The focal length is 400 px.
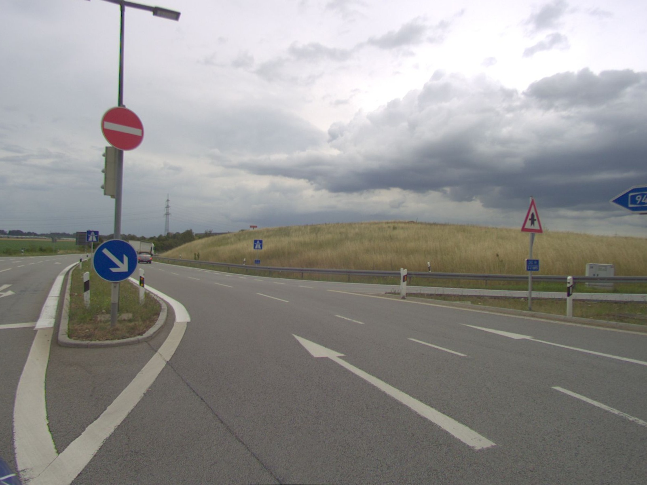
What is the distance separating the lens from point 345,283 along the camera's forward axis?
992 inches

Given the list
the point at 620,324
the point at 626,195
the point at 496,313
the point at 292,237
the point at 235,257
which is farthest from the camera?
the point at 292,237

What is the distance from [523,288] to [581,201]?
9484 millimetres

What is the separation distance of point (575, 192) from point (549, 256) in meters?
18.9

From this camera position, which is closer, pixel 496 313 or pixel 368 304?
pixel 496 313

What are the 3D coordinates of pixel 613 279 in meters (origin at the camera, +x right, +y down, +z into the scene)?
(13.93, 1.74, 20.59)

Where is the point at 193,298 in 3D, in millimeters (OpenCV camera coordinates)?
(-4407, 1826, 13401)

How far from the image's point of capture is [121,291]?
45.3 feet

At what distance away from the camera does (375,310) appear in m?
11.5

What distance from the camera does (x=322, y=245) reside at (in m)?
48.1

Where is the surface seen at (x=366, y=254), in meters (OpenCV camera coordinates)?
(3.86, 1.08, 36.89)

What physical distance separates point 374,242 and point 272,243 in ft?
48.1

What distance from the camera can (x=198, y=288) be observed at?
1727cm

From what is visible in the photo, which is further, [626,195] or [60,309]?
[626,195]

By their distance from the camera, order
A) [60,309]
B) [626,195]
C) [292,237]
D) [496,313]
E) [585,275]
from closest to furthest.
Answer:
1. [60,309]
2. [496,313]
3. [626,195]
4. [585,275]
5. [292,237]

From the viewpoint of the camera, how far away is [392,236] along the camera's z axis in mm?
45626

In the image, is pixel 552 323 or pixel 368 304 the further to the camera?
pixel 368 304

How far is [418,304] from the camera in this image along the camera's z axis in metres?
13.1

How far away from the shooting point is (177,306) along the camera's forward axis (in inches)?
432

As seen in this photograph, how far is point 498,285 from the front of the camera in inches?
854

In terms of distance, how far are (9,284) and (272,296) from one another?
1158cm

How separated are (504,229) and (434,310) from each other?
4050 centimetres

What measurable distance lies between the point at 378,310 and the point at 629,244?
3138cm
